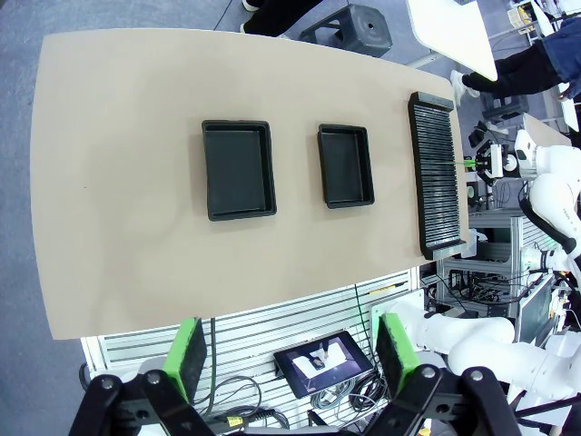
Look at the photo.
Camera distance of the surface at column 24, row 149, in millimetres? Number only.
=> 1064
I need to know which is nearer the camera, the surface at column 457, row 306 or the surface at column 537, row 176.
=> surface at column 537, row 176
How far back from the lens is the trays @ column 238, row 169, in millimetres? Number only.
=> 644
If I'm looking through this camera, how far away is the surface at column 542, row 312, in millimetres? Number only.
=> 1673
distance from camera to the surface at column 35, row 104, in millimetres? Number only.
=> 448
